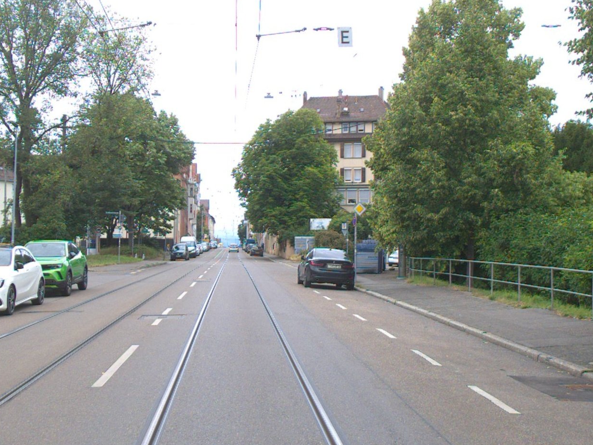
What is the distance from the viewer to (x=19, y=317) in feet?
51.0

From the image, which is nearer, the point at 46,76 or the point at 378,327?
the point at 378,327

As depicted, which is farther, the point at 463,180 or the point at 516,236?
the point at 463,180

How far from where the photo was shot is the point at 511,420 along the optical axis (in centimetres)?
719

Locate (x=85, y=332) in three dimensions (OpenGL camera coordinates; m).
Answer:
(-3.54, -1.76, -12.77)

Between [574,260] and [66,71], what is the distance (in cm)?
3846

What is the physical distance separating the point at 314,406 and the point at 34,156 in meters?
44.5

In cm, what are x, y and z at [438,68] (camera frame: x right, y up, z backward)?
(478, 494, -2645)

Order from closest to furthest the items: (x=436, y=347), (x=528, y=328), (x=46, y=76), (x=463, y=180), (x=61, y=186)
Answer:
(x=436, y=347)
(x=528, y=328)
(x=463, y=180)
(x=61, y=186)
(x=46, y=76)

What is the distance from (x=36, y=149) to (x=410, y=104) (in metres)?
36.4

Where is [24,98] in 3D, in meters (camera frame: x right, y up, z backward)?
(-18.45, 7.99, -51.60)

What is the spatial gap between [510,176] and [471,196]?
1.30m

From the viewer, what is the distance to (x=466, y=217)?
25.2 m

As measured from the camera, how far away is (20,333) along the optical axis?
41.4 ft

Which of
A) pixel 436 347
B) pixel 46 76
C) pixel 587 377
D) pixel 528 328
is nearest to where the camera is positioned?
pixel 587 377

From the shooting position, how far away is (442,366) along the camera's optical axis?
33.9 ft

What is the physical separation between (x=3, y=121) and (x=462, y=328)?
39.8 m

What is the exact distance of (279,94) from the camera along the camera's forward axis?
38190 mm

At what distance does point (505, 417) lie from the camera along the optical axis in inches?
292

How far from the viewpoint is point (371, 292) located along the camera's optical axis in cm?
2574

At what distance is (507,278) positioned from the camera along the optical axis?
23657 millimetres

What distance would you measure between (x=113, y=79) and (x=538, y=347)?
43656 mm
